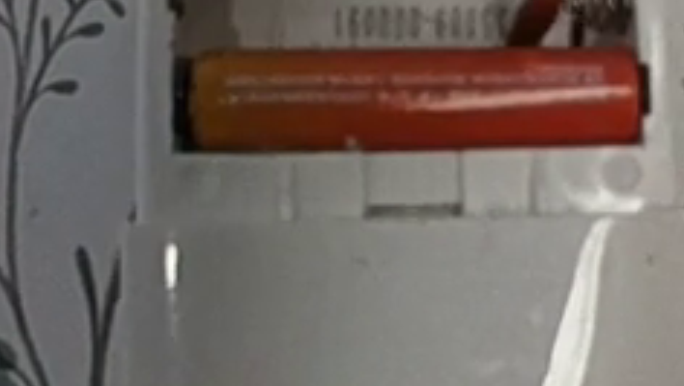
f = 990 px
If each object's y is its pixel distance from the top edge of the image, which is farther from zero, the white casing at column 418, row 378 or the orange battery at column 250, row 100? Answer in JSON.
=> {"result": "the white casing"}
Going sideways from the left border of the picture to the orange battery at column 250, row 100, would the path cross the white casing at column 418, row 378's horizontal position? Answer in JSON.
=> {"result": "no"}
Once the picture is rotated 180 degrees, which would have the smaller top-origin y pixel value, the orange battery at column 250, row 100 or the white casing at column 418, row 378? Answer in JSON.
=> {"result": "the white casing"}
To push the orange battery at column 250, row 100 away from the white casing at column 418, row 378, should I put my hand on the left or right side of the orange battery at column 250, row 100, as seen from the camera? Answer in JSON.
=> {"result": "right"}
